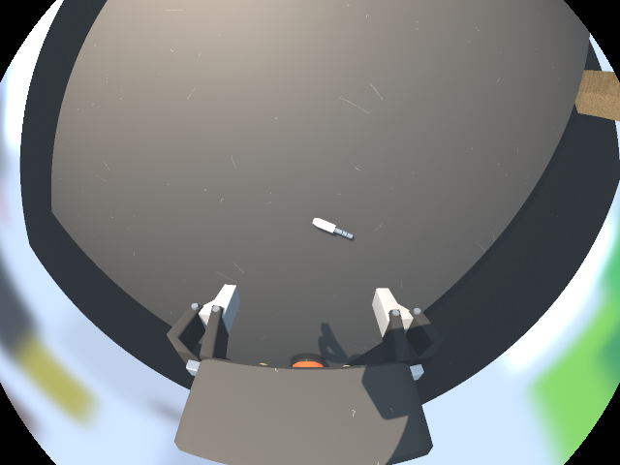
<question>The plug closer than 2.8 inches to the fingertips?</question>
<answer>No.</answer>
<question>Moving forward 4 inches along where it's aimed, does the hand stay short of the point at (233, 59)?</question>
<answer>Yes.</answer>
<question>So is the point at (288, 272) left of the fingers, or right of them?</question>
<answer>Left.</answer>
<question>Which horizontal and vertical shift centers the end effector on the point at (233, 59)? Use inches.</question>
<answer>3.8 inches left and 8.6 inches up.</answer>
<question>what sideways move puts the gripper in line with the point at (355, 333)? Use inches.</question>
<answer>3.8 inches right.</answer>
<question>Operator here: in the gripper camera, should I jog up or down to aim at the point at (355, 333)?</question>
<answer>Down.</answer>
